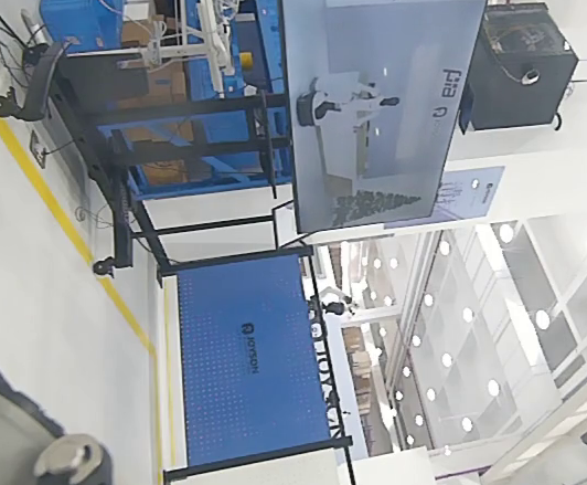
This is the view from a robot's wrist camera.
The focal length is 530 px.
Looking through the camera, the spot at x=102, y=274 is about 2.78m away.
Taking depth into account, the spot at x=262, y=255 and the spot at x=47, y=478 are 4.00m apart.
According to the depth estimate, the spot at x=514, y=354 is 6.26m from the camera.
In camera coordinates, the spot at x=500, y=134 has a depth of 3.29m.
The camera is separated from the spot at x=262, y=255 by 4.08m.
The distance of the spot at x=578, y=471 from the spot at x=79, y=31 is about 6.49m.
